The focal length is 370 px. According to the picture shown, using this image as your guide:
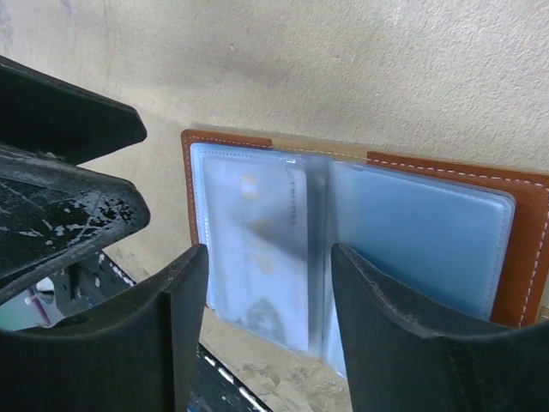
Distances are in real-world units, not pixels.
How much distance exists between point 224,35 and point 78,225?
4.35 inches

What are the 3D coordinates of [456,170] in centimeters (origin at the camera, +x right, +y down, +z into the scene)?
(5.7, -1.1, 11.7)

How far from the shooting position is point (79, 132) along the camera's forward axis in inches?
5.59

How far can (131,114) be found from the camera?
0.478 feet

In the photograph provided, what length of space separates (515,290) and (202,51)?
156 mm

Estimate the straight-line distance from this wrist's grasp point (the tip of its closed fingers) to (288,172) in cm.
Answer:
3.2

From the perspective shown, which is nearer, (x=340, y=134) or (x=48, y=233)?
(x=48, y=233)

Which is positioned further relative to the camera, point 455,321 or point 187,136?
point 187,136

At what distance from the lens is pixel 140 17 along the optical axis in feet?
0.635

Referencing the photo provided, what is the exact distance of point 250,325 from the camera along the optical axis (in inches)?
7.30

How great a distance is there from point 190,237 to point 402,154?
0.137m

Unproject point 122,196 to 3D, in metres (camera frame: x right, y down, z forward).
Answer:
(-0.037, -0.002, 0.090)

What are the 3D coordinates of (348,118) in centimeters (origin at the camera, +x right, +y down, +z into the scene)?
(2.7, -3.2, 13.6)

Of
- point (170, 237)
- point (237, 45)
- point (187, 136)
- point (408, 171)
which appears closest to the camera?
point (408, 171)

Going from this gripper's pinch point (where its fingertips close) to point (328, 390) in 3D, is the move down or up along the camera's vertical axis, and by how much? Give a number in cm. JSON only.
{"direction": "down", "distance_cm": 7.3}

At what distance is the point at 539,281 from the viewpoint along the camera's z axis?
10.9 centimetres

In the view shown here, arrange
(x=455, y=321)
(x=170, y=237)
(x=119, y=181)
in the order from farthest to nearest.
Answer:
(x=170, y=237) > (x=119, y=181) > (x=455, y=321)

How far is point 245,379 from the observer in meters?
0.225

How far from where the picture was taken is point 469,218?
0.109 metres

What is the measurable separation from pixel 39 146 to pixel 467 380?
152 millimetres

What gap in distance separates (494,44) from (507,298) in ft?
0.246

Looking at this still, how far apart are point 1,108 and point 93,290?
23.6 cm

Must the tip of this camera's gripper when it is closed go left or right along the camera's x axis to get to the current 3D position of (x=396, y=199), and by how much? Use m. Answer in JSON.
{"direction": "right", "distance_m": 0.042}

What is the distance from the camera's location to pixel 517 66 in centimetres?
10.1

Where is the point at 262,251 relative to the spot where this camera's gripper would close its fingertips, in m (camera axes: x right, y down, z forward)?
(-0.004, 0.003, 0.016)

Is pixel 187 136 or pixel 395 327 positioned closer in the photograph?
pixel 395 327

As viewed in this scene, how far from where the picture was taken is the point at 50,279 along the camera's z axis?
1.217ft
